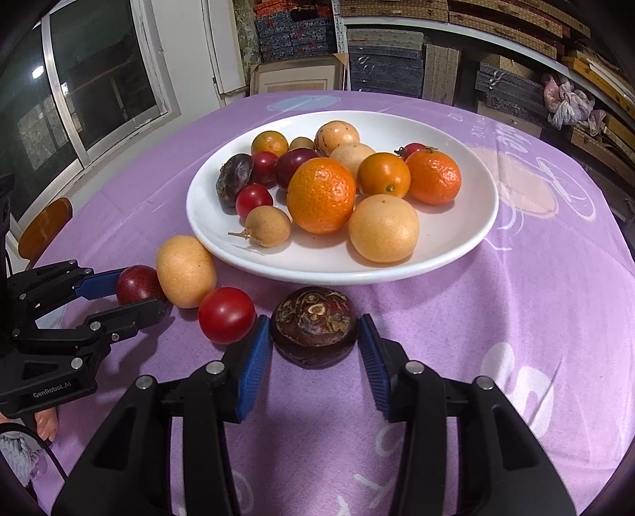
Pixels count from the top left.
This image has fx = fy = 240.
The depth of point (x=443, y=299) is 13.3 cm.
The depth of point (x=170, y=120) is 101.2 cm.
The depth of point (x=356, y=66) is 97.0 cm.
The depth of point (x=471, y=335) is 11.4 cm.
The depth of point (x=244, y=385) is 7.3 cm.
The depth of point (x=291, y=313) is 11.4 cm.
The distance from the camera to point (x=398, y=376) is 7.5 cm.
